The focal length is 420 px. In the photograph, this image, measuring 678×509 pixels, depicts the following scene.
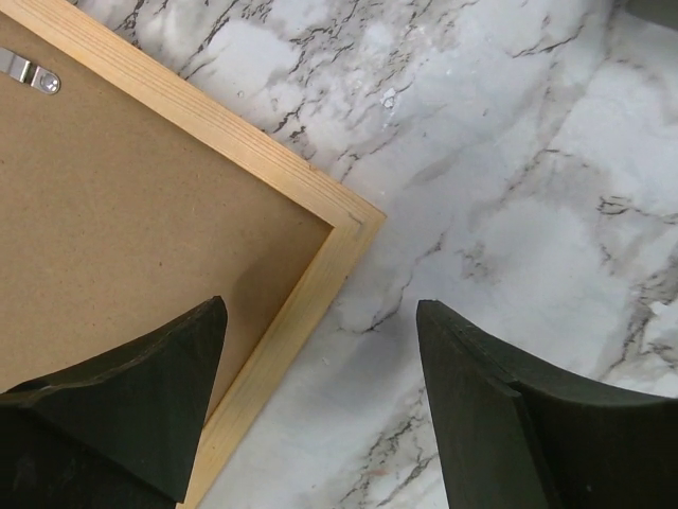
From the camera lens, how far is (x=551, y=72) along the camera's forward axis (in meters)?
0.160

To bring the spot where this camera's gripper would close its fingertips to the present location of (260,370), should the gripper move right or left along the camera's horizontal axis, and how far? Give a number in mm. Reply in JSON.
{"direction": "left", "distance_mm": 27}

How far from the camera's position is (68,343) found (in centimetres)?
16.3

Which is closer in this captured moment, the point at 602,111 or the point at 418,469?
the point at 602,111

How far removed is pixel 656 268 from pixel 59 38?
24.5 centimetres

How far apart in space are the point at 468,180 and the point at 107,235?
0.142 meters

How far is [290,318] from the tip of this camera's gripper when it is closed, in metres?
0.020

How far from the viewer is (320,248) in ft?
0.500

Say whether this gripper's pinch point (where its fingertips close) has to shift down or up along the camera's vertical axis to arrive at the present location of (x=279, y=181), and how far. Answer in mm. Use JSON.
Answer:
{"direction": "up", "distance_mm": 46}

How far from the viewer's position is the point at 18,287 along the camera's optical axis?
0.519 ft

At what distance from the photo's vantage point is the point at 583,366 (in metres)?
0.183

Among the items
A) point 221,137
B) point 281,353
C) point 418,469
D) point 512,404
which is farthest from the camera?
point 418,469

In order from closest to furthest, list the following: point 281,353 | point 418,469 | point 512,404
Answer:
point 512,404 → point 281,353 → point 418,469

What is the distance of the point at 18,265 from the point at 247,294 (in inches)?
3.45

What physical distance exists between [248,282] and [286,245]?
2.1 centimetres

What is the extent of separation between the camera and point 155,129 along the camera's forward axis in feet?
0.490

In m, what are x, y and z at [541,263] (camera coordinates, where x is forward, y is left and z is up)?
(0.174, -0.084, -0.002)

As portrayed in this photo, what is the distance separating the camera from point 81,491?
2.71 inches

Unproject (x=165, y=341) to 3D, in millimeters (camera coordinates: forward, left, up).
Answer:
(102, 43, -20)

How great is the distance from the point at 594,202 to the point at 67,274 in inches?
8.35

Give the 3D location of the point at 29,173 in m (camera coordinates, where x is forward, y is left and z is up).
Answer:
(0.151, 0.115, 0.032)

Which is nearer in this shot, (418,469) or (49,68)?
(49,68)

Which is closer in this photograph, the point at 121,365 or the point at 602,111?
the point at 121,365

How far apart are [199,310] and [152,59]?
8.7 centimetres

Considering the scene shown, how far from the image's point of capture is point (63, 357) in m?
0.164

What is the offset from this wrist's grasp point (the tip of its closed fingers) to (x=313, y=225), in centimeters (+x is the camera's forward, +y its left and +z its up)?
(0.7, 0.4, 3.2)

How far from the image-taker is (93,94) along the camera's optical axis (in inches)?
5.77
